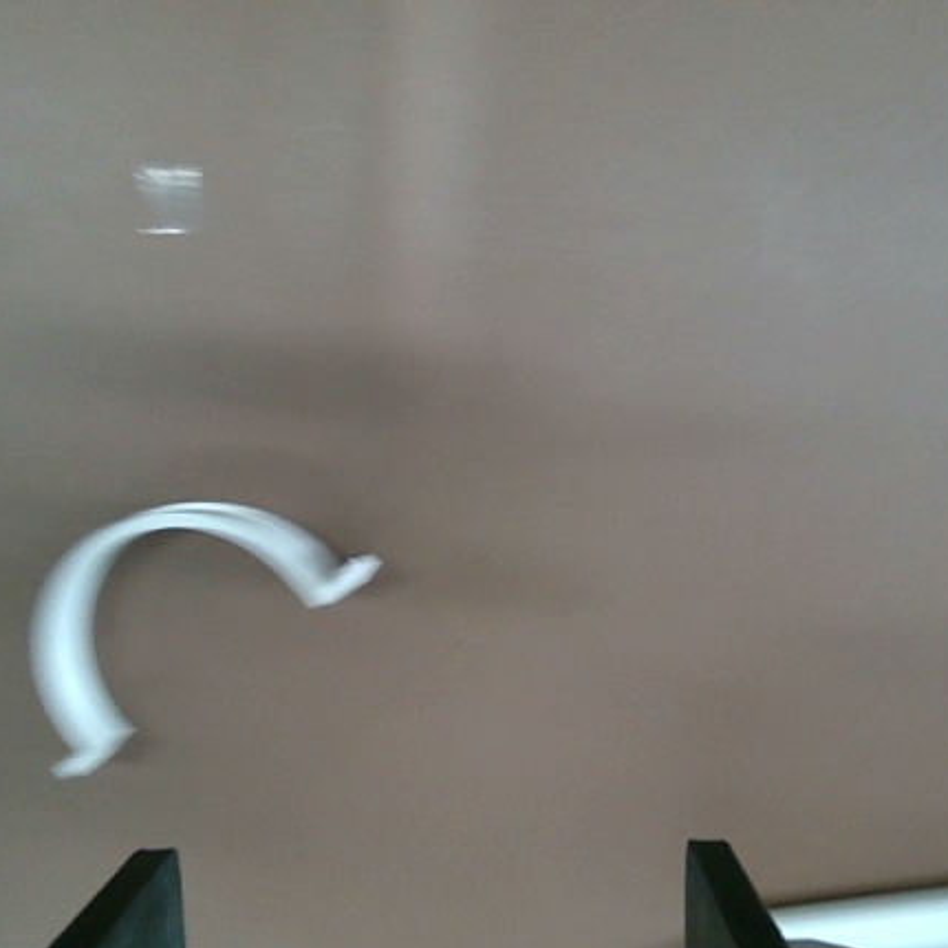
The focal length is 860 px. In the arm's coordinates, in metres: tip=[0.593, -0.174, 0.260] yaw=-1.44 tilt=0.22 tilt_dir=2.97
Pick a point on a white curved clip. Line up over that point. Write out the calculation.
White curved clip: at (80, 706)
Where the gripper would land: (505, 505)
Offset right in the picture ~ -0.224 m
Offset up in the picture ~ -0.104 m
Picture right, in the arm's axes = (cos(yaw), sin(yaw)) = (cos(-1.44), sin(-1.44)) = (0.130, -0.991)
Picture up, in the arm's axes = (-sin(yaw), cos(yaw)) = (0.991, 0.130)
Move = offset right * picture right + offset up * picture up = -0.224 * (0.130, -0.991) + (-0.104) * (0.991, 0.130) = (-0.132, 0.208) m
Target = tip + move = (0.593, -0.174) + (-0.132, 0.208) = (0.461, 0.034) m
Distance to move = sqrt((-0.132)**2 + 0.208**2) = 0.246 m
Lined up before the move (within 0.02 m)? 0.246 >= 0.02, so no
